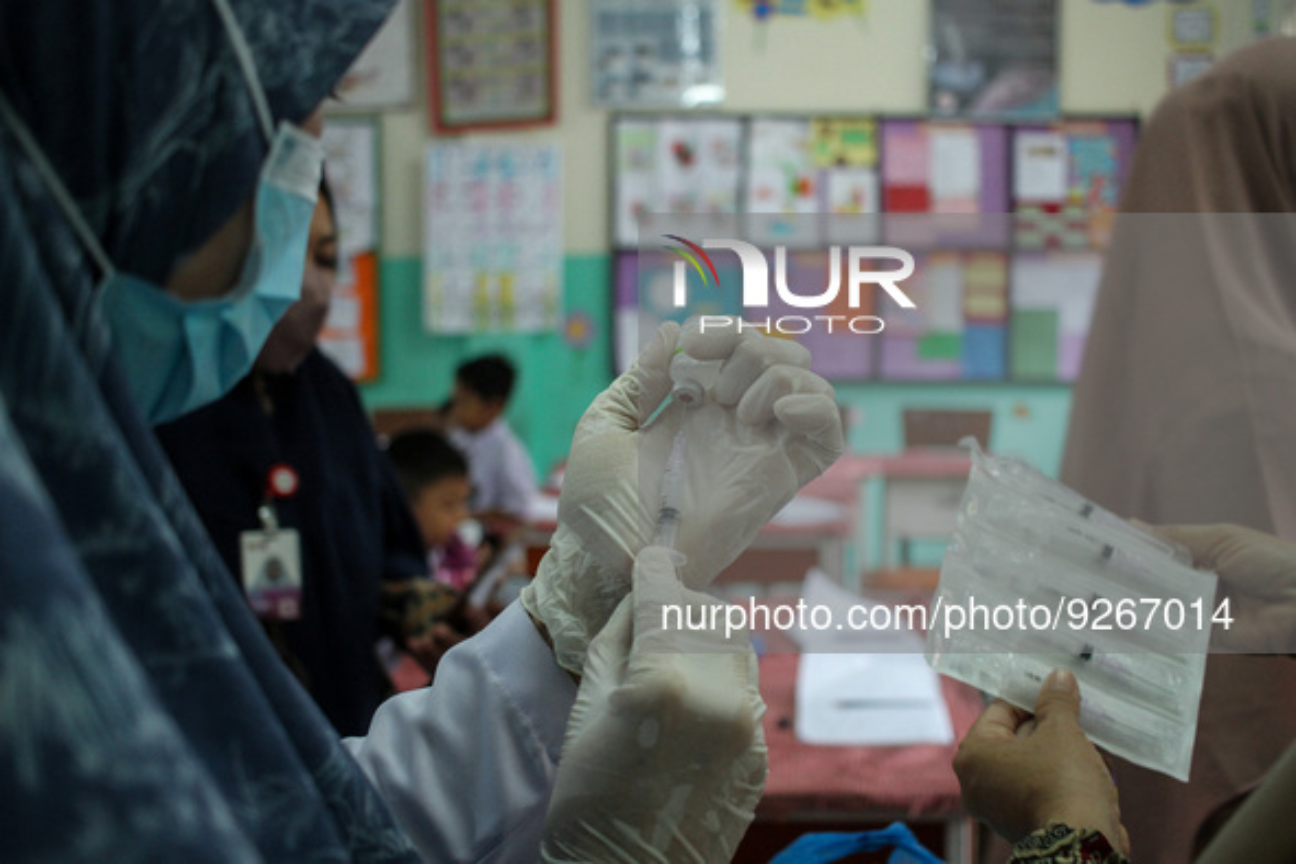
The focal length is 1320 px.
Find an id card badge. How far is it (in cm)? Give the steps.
Position in the image: (273, 573)
Edge pixels: (266, 531), (279, 619)
Apparent size = sqrt((279 - 266)**2 + (619 - 531)**2) = 89 px
Real size ~ 9.5 cm
Depth = focal length * real size / apparent size = 1320 * 9.5 / 89 = 140.9 cm
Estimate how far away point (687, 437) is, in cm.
86.0
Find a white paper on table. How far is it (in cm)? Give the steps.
Position in the image: (865, 680)
Edge pixels: (801, 588), (919, 742)
Apparent size = sqrt((919 - 801)**2 + (742 - 588)**2) = 194 px
Real size ~ 22.0 cm
Depth = focal length * real size / apparent size = 1320 * 22.0 / 194 = 149.7 cm
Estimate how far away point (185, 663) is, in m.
0.686
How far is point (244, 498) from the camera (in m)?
1.440
